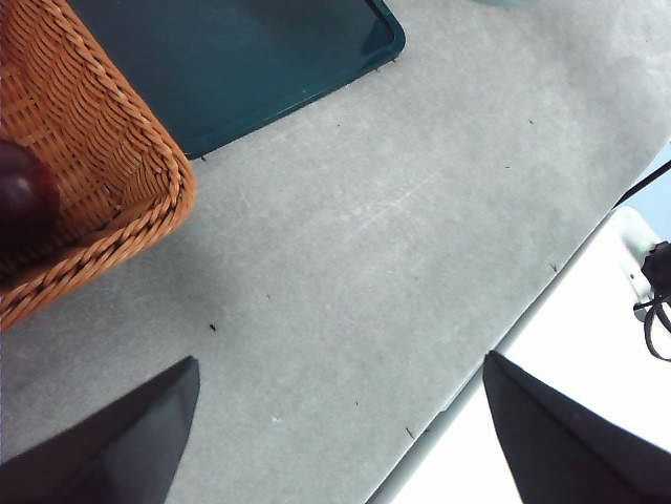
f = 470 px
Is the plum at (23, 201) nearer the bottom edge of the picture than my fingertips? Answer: No.
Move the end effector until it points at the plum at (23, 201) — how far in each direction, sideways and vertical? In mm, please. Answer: 163 mm to the left and 11 mm up, roughly.
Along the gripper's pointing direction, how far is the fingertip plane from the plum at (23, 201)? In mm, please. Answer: The plum at (23, 201): 131 mm.
